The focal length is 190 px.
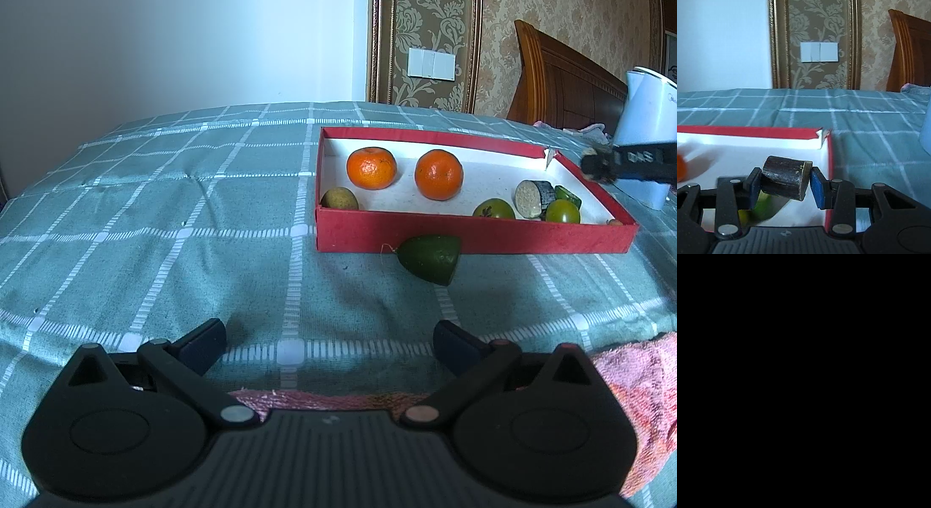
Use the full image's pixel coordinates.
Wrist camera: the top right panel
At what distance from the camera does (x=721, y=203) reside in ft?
0.226

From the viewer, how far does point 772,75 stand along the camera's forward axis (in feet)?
2.623

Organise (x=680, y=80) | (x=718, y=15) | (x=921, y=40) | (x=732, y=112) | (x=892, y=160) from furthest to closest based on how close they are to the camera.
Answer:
1. (x=921, y=40)
2. (x=680, y=80)
3. (x=718, y=15)
4. (x=732, y=112)
5. (x=892, y=160)

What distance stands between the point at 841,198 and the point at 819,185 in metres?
0.026

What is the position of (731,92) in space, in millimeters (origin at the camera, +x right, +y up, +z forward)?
(-232, 113, 592)

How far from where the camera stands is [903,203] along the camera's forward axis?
0.244ft

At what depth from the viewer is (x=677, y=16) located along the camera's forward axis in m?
0.652

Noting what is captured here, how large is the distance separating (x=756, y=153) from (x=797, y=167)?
0.593 ft

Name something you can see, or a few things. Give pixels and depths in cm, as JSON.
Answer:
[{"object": "bench", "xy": [865, 113], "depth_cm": 44.7}, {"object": "dark cut cylinder", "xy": [783, 178], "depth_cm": 12.3}, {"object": "red box", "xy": [740, 130], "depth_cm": 30.6}]

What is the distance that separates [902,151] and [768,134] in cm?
22.9

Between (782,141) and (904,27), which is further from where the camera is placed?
(904,27)

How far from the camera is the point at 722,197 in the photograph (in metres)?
0.073

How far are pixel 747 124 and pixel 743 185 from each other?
0.317m

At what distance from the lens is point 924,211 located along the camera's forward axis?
61mm

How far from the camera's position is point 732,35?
765 mm

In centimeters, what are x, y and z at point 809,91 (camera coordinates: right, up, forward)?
(1.8, 10.5, 58.2)

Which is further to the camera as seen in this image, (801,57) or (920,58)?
(920,58)

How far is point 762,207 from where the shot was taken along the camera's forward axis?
18.0 centimetres
